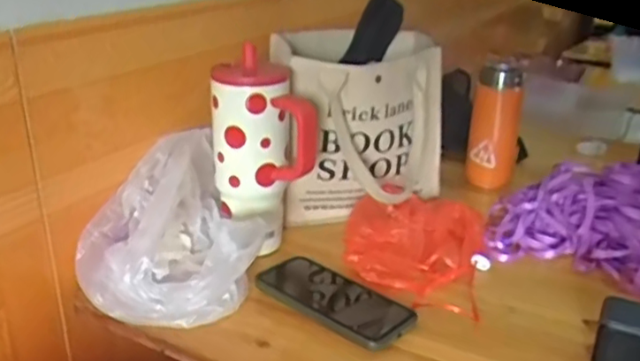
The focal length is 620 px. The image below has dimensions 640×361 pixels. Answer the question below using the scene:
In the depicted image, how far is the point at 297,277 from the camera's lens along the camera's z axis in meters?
0.84

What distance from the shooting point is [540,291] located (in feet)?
2.21

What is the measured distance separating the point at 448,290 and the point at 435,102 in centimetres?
25.1

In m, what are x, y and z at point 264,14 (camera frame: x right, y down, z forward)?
(-0.071, -0.214, 0.804)

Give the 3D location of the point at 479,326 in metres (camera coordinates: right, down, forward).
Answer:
(0.154, 0.141, 0.602)

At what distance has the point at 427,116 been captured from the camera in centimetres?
80.0

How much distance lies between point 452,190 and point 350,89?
327mm

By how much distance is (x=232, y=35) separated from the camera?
0.77m

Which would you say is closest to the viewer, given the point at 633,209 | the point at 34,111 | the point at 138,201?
the point at 34,111

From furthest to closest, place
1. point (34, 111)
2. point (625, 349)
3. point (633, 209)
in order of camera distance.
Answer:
point (633, 209) > point (34, 111) > point (625, 349)

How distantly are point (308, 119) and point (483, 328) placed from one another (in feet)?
0.89

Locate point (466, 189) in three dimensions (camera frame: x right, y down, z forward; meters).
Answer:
(0.221, 0.014, 0.939)

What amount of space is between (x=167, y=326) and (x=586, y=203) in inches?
20.96

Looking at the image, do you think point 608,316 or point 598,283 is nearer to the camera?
point 608,316

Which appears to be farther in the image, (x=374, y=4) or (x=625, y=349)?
(x=374, y=4)

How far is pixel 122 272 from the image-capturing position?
60.9 cm

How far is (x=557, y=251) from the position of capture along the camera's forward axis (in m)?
0.75

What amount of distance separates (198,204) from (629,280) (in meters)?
0.48

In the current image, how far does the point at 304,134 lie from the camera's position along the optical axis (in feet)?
2.15

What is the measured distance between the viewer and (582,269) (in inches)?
28.23

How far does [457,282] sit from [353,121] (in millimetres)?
226

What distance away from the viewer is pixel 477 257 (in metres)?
0.72
